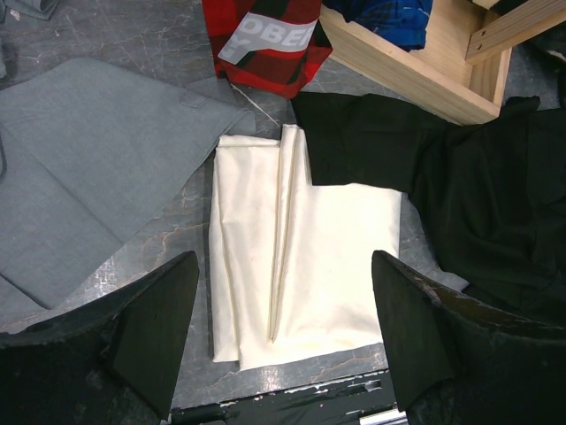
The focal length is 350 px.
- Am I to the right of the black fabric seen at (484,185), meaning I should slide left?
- no
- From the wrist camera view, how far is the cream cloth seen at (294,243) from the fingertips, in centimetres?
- The fingertips are 21.3 cm from the cream cloth seen at (294,243).
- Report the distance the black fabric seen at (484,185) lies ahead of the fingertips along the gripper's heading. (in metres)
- Approximately 0.213 m.
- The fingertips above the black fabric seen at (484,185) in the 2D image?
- No.
